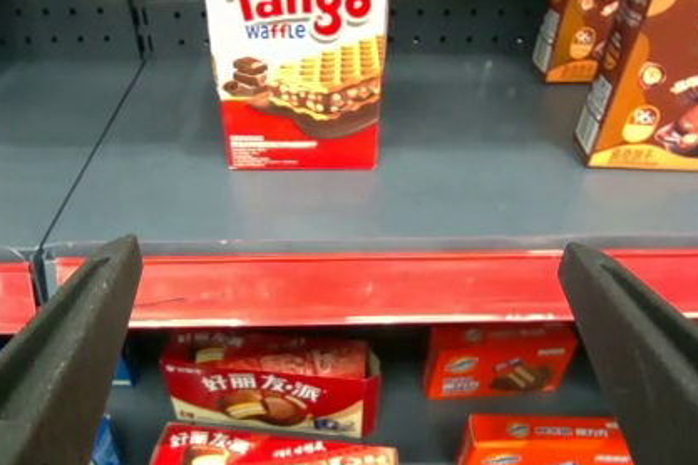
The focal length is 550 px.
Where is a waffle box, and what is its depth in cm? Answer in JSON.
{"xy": [297, 64], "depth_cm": 34.8}
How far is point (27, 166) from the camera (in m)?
0.404
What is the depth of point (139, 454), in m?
0.662
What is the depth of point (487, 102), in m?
0.464
